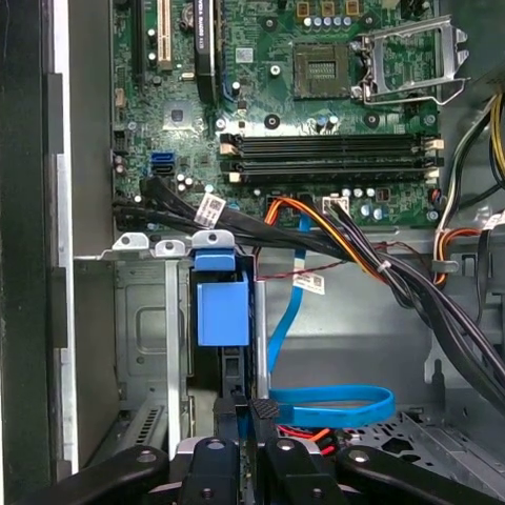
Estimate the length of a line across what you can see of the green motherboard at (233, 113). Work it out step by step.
Actual span ≈ 24.4 cm
Edge pixels: (115, 113), (437, 113)
Span in pixels = 437 - 115 = 322 px
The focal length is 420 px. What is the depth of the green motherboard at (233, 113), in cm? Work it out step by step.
Distance = focal length * actual span / span in pixels = 420 * 24.4 / 322 = 31.8 cm
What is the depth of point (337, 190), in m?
0.31
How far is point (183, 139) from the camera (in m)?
0.32
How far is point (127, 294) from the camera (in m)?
0.33
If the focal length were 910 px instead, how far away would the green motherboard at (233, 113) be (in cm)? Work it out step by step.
Distance = focal length * actual span / span in pixels = 910 * 24.4 / 322 = 69.0 cm
